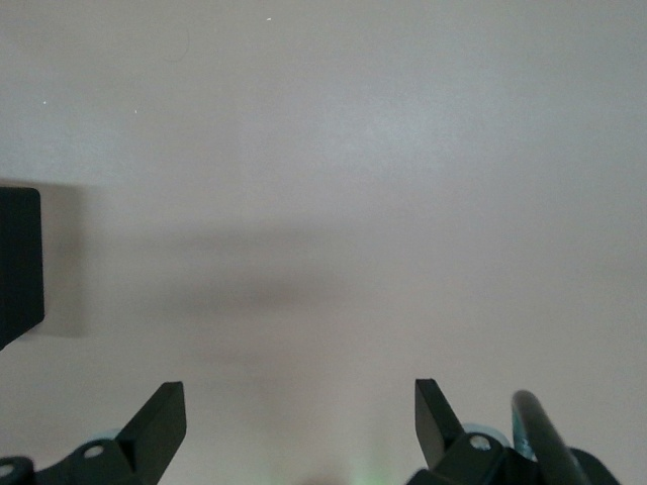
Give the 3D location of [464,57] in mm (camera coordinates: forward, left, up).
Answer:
(559, -199, 269)

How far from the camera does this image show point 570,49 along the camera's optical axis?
0.553m

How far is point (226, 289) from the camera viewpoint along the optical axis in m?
0.628

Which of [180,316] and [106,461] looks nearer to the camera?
[106,461]

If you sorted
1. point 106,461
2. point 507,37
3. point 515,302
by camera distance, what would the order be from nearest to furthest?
point 106,461
point 507,37
point 515,302

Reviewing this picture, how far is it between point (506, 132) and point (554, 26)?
156mm

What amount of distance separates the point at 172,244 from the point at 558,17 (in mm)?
658

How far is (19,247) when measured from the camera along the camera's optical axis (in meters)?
0.567

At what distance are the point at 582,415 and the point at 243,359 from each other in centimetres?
57.9

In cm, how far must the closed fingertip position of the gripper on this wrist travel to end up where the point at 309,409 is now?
54.6

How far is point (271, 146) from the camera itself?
1.927 feet

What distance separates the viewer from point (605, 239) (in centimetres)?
60.1

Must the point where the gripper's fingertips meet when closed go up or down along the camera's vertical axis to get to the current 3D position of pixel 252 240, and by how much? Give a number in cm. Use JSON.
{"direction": "up", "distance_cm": 6.5}

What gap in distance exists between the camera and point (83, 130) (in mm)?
589

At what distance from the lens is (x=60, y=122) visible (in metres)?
0.587

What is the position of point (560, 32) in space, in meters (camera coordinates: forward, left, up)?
(0.550, -0.333, 0.300)

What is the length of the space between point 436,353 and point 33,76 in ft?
2.467

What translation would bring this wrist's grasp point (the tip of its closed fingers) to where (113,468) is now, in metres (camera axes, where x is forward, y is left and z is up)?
(-0.067, 0.042, 0.004)

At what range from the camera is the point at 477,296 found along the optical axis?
621mm

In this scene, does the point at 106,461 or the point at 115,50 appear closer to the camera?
the point at 106,461

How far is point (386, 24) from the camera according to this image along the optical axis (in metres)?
0.553

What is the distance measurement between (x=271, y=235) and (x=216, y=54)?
0.278 metres

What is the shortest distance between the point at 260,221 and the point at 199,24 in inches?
11.69

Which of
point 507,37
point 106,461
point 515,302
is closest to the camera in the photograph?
point 106,461

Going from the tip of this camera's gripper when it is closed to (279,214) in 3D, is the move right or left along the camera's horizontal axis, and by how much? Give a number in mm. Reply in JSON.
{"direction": "left", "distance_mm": 61}

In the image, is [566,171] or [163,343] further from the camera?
[163,343]

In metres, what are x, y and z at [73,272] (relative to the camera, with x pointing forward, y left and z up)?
(0.629, 0.410, -0.046)
